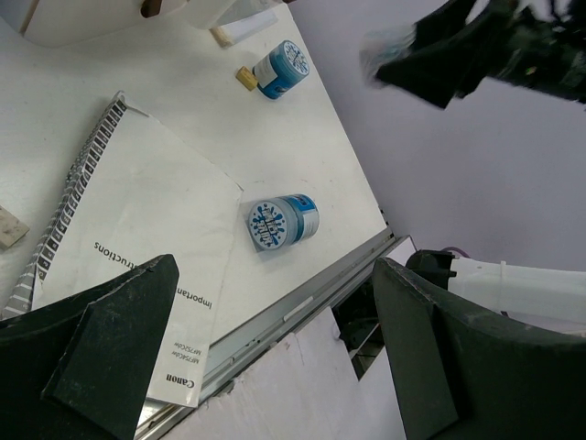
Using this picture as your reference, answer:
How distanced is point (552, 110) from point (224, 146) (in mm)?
592

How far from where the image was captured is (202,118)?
1.520ft

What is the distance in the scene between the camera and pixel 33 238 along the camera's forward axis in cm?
27.5

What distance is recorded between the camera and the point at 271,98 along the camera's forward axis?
60.4cm

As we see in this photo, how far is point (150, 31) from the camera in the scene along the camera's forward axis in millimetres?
446

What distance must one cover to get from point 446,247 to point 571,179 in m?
0.257

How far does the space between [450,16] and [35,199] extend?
431 millimetres

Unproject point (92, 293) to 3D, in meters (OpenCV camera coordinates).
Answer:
(-0.054, 0.020, 0.100)

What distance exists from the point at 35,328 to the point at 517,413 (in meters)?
0.092

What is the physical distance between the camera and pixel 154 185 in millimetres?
357

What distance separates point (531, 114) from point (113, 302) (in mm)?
784

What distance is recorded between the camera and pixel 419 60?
0.349m

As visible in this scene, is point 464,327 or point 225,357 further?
point 225,357

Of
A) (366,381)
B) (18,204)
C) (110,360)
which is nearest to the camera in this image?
(110,360)

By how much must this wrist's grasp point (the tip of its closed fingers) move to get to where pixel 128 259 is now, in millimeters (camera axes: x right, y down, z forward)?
(-132, 15, 162)

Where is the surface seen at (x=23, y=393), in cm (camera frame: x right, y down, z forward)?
(-4.8, 3.1, 6.5)

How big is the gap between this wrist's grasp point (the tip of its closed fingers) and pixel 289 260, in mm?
349

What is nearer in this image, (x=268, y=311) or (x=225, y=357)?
(x=225, y=357)

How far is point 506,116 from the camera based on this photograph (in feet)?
2.225

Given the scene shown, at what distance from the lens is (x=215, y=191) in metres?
0.424

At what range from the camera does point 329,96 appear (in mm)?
844

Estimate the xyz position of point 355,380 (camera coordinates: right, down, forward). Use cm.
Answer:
(10.1, 22.8, 52.0)

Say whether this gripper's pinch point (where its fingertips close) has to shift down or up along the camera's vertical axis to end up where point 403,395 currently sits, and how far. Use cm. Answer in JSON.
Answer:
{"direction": "down", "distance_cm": 3.7}

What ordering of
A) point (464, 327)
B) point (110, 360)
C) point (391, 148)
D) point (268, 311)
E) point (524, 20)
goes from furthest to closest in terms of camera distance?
point (391, 148) > point (268, 311) > point (524, 20) > point (110, 360) > point (464, 327)

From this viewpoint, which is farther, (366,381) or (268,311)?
(366,381)

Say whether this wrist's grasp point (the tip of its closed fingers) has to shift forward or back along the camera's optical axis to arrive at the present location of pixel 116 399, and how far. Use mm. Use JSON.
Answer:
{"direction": "back", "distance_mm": 50}

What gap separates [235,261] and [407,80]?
0.271 m
